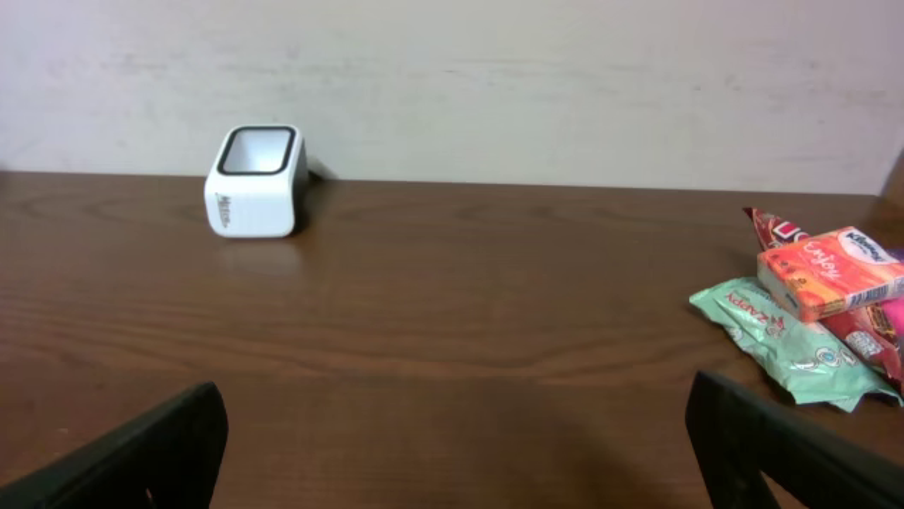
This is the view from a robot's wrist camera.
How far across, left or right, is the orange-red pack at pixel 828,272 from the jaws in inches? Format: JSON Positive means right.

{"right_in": 10.5}

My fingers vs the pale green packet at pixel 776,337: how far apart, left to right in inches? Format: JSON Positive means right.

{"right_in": 9.2}

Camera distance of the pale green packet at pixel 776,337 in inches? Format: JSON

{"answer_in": 12.8}

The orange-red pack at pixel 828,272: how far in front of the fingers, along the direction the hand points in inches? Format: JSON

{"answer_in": 8.5}

